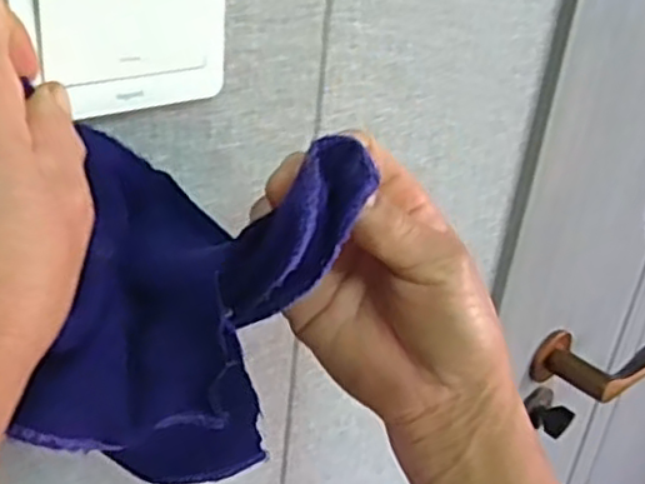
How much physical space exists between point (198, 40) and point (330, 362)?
0.139 m

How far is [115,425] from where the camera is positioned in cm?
29.5

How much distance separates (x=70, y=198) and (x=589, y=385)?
0.560 metres

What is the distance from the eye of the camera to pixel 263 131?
382 millimetres

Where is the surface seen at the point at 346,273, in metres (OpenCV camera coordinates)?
(0.010, 0.013, 0.335)

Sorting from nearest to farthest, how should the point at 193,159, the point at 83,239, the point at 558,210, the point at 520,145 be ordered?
the point at 83,239
the point at 193,159
the point at 520,145
the point at 558,210

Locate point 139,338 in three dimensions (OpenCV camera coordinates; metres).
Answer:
(-0.068, 0.036, 0.301)

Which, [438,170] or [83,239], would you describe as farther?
[438,170]

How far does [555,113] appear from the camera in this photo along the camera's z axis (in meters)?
0.537

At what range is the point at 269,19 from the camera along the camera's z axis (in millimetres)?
360

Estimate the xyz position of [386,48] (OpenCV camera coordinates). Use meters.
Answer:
(0.032, -0.096, 0.416)

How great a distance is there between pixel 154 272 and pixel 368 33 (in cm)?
17.3

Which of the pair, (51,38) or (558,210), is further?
(558,210)

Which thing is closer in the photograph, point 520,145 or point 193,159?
point 193,159

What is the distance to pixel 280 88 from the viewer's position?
37.9 cm

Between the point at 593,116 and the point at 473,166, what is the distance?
12.2 cm

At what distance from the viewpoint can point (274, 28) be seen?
363mm

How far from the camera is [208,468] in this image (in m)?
0.338

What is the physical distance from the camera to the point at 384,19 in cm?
40.6

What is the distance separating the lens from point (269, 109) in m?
0.380

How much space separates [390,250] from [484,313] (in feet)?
0.156

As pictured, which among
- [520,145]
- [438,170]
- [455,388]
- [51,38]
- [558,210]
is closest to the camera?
[51,38]
